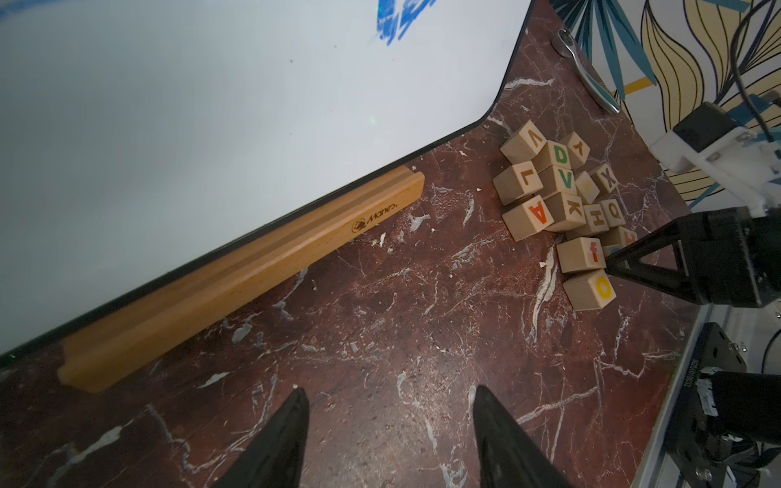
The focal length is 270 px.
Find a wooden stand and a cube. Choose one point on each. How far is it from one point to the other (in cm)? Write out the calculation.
Wooden stand: at (142, 331), depth ~ 11.3 cm
Cube: at (527, 219), depth ~ 26.5 cm
Gap across the image ~ 24.2 cm
Depth gap = 26.5 - 11.3 = 15.2 cm
Straight-line distance = sqrt(gap across the image**2 + depth gap**2) = sqrt(24.2**2 + 15.2**2) = 28.6 cm
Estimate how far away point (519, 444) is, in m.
0.07
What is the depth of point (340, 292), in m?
0.21
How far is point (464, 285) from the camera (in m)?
0.25
